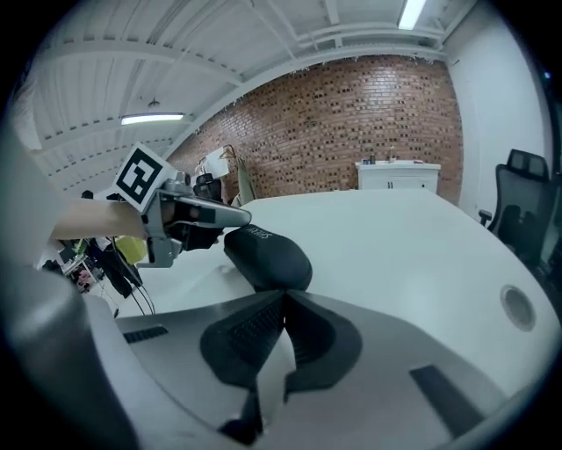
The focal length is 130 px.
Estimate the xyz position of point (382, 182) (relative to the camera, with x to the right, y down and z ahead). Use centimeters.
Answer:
(111.0, -49.0, 126.1)

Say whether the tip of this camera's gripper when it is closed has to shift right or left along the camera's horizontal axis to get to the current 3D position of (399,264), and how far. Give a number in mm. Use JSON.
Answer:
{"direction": "right", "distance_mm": 159}

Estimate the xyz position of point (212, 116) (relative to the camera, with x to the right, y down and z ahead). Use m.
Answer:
(-1.491, -2.271, 2.097)

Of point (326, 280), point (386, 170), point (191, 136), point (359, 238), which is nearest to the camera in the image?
point (326, 280)

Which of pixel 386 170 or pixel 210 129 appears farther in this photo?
pixel 210 129

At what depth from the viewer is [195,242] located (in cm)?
17.8

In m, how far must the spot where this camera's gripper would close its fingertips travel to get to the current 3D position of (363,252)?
0.148

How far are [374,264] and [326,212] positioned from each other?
21.7 centimetres

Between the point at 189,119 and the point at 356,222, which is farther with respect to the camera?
the point at 189,119

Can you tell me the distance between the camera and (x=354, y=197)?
1.335 feet

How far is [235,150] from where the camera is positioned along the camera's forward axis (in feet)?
7.547

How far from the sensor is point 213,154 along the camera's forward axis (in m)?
2.021

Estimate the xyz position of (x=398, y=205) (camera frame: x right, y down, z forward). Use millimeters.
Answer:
(304, -55, 288)

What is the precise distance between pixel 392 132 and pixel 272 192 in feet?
6.963

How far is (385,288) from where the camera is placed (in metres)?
0.119

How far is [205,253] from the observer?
29.6cm

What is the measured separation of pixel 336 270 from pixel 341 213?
19.8 centimetres

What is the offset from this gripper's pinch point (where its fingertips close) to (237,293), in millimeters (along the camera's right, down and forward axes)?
(-60, 45, 67)

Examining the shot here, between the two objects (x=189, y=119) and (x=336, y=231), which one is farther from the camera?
(x=189, y=119)

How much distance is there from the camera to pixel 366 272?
0.148 m

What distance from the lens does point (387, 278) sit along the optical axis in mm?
130

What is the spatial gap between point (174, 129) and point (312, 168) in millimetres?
3814

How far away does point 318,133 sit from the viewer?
1.662 m

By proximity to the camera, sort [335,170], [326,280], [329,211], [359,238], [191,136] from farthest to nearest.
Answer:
[191,136], [335,170], [329,211], [359,238], [326,280]

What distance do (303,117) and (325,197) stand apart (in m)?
1.885

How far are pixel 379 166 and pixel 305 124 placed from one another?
3.999 ft

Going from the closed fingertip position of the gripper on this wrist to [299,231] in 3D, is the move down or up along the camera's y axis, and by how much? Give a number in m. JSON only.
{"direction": "up", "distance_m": 0.040}
